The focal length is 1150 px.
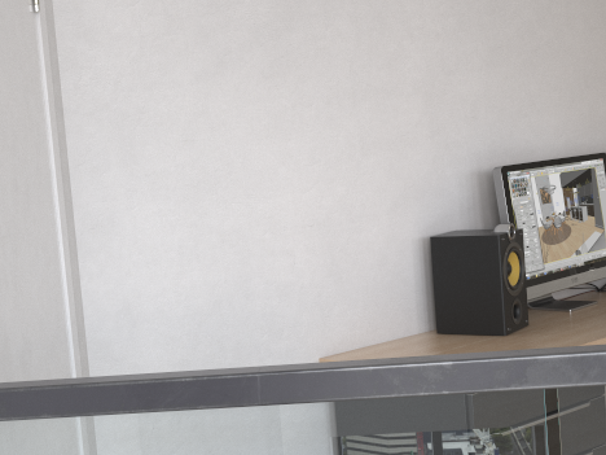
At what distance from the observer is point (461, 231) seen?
3.94 m

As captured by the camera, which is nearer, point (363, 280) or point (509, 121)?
point (363, 280)

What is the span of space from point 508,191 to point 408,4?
71 centimetres

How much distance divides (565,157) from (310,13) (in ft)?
4.48

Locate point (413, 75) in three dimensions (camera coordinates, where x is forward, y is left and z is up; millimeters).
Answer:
(3878, -366, 504)

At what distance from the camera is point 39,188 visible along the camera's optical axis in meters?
2.70

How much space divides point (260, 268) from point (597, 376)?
187 cm

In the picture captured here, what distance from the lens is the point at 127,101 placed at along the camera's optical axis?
10.2ft

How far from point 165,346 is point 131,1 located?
0.96 meters

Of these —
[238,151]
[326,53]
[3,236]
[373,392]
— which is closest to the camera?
[373,392]

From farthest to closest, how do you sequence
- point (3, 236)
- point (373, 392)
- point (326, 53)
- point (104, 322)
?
1. point (326, 53)
2. point (104, 322)
3. point (3, 236)
4. point (373, 392)

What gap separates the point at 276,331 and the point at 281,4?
99 centimetres

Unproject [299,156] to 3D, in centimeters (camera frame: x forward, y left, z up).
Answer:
(354, 1, 22)

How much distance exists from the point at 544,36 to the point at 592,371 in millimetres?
2895

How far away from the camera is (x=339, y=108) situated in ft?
12.0

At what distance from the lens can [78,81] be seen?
301 centimetres

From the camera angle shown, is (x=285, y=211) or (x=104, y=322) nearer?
(x=104, y=322)

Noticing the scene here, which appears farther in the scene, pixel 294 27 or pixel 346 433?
pixel 294 27

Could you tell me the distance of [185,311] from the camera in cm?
325

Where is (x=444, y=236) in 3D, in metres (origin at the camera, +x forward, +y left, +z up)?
(3.81, -0.46, -0.03)

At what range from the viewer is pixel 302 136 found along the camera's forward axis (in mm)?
3546

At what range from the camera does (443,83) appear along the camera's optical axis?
398cm

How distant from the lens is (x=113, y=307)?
10.1 ft
